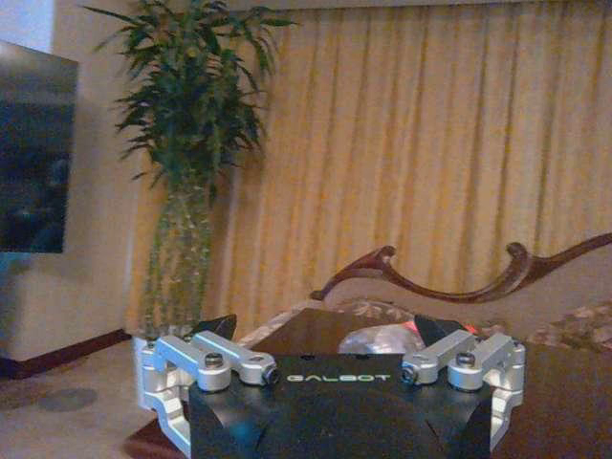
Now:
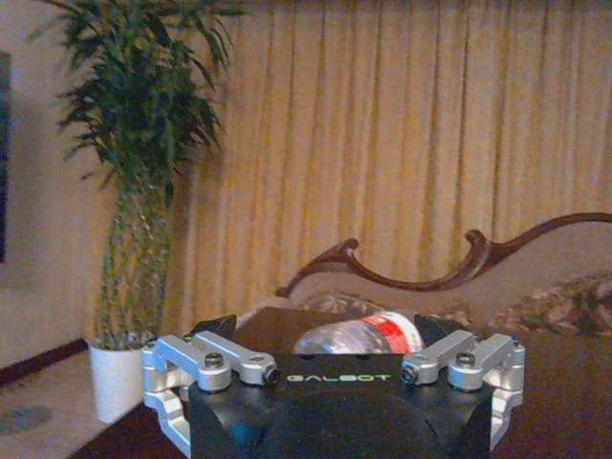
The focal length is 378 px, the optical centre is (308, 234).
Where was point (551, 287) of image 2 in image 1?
[597, 306]
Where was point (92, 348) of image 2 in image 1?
[135, 337]
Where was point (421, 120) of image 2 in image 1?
[464, 128]
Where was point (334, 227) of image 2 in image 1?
[371, 233]
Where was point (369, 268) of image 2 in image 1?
[405, 276]
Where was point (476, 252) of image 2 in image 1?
[517, 266]
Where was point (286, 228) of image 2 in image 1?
[323, 232]
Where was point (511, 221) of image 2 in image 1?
[556, 235]
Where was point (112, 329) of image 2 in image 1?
[154, 321]
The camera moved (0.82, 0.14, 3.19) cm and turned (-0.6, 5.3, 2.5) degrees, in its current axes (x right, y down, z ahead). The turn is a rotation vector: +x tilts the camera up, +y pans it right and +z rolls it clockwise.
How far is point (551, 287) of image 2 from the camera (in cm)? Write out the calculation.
Same point in image 1: (597, 306)
Lens distortion: small
Without the rotation = (597, 306) rotated by (0.6, -5.3, -2.5) degrees = (547, 286)
Shift in x = 547 - 551 = -4 px, too small to triangulate
Depth by eye ≈ 146.1 cm
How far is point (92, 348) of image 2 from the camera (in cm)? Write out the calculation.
Same point in image 1: (135, 337)
Lens distortion: small
Without the rotation = (135, 337) rotated by (0.6, -5.3, -2.5) degrees = (96, 346)
Shift in x = 96 - 92 = 4 px, too small to triangulate
Depth by eye ≈ 163.2 cm
